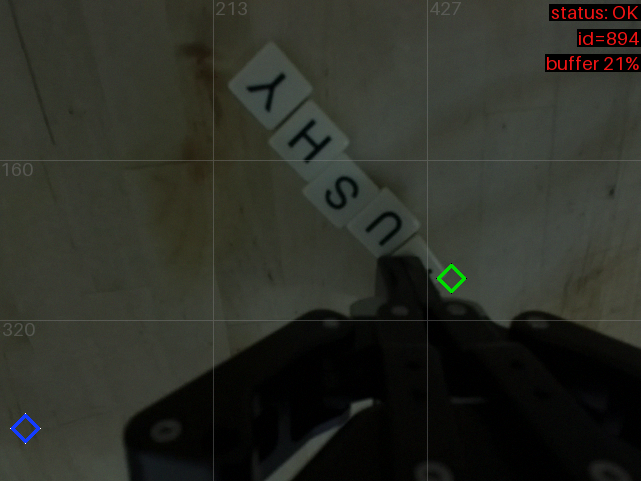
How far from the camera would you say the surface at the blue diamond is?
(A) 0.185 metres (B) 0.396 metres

(A)

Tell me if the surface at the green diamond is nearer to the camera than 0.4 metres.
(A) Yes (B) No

(A)

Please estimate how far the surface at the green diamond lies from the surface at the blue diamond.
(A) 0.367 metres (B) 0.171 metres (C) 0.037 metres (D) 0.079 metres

(B)

